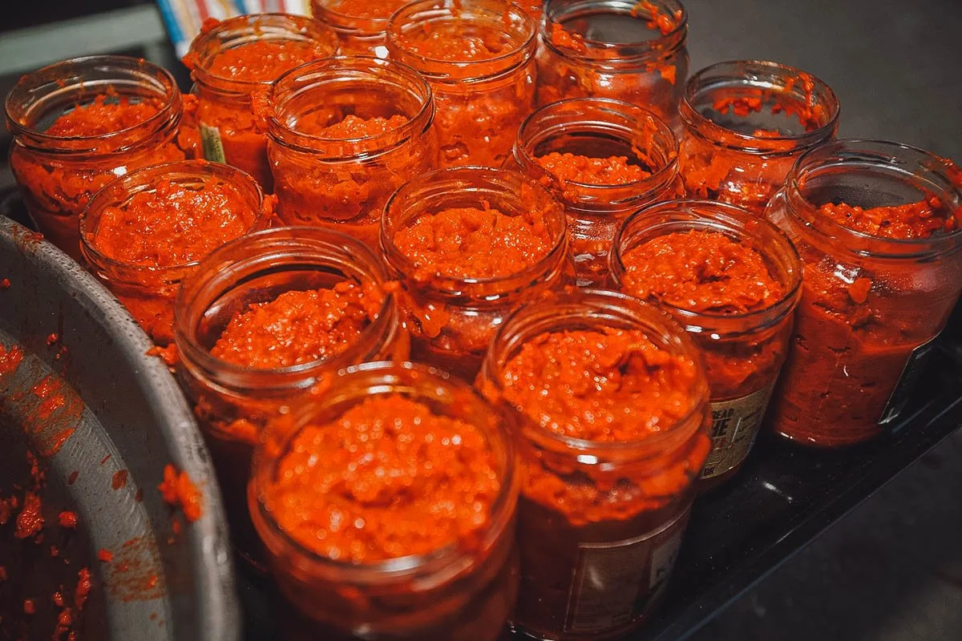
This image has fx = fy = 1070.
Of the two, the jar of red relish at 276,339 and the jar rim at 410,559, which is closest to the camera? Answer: jar rim
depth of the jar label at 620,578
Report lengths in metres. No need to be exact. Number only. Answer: 0.35
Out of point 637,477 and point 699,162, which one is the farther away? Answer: point 699,162
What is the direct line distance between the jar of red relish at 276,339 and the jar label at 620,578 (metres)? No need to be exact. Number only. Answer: 0.14
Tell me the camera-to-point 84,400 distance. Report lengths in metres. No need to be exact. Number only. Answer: 0.36
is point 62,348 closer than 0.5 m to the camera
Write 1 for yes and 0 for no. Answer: 1
